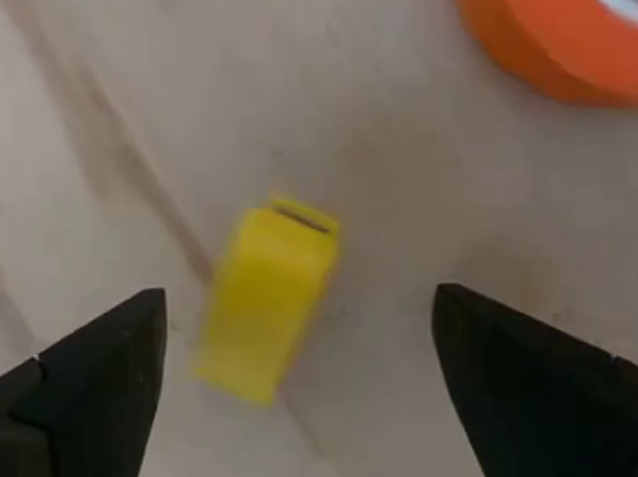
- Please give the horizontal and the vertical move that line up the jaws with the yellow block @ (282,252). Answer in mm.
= left 4 and up 16
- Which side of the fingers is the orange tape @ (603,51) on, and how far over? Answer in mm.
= right 40
